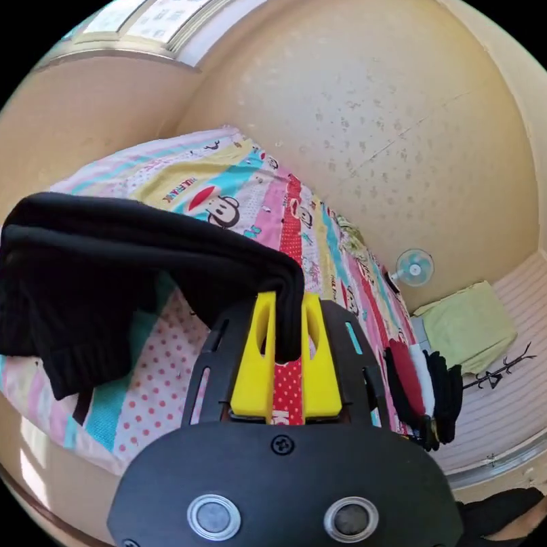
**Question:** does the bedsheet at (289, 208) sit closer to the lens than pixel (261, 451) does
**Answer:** no

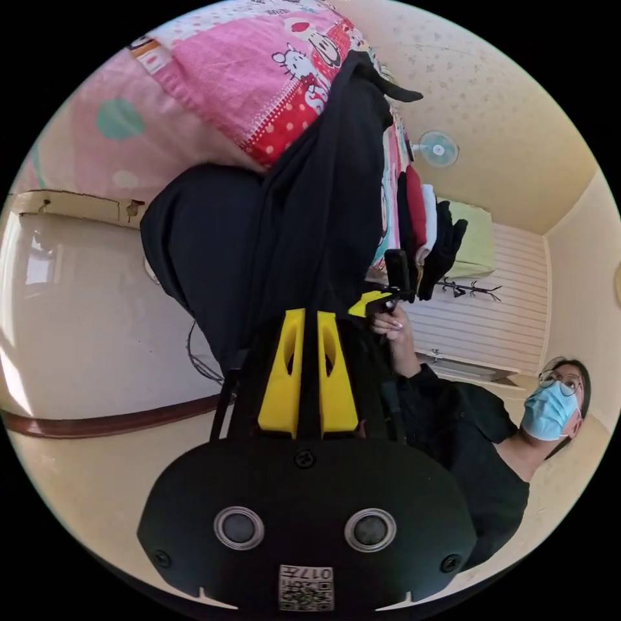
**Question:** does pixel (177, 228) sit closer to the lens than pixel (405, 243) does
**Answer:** yes

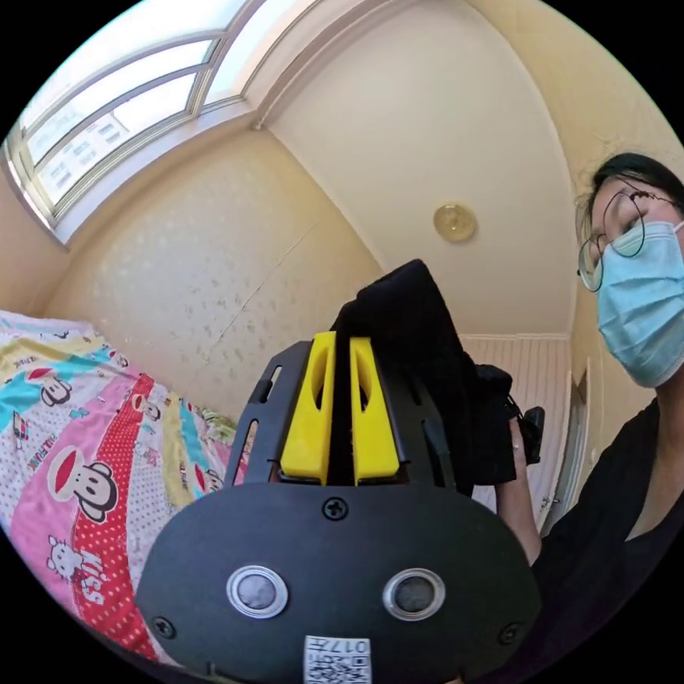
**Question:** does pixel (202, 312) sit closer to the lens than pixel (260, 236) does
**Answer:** yes

